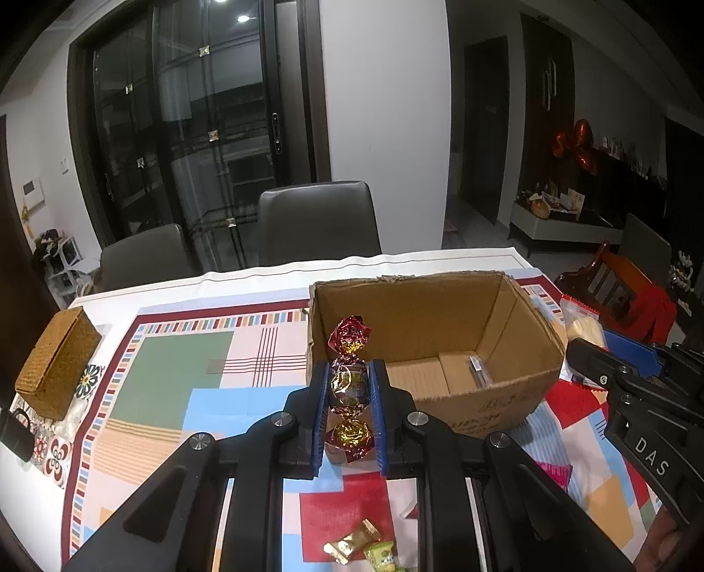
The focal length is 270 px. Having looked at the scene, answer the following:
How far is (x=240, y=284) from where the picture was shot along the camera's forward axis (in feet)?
1.886

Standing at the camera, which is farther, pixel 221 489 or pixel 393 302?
pixel 393 302

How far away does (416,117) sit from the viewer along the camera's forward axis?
103.2 centimetres

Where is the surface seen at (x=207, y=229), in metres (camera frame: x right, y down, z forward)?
(-0.842, -0.417, 1.425)

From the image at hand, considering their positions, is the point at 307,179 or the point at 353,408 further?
the point at 307,179

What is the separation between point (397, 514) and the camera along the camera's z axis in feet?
0.713

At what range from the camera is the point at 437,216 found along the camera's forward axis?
137.1cm

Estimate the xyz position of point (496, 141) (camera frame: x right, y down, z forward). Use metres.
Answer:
(1.541, -1.652, 2.164)

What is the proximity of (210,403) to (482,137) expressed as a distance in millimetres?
3389

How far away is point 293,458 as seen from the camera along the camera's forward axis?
0.064 metres

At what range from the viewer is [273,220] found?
823mm

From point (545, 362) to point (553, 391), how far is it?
16.0cm

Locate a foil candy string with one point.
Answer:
(349, 383)

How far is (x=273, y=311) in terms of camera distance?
493mm

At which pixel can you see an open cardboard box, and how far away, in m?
(519, 396), 0.193 m

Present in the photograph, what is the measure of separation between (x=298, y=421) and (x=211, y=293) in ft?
1.848

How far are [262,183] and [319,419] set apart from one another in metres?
1.451

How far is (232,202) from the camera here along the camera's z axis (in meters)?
1.342

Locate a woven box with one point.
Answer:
[56,361]

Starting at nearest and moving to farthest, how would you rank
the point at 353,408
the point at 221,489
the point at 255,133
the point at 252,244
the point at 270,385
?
the point at 221,489, the point at 353,408, the point at 270,385, the point at 255,133, the point at 252,244
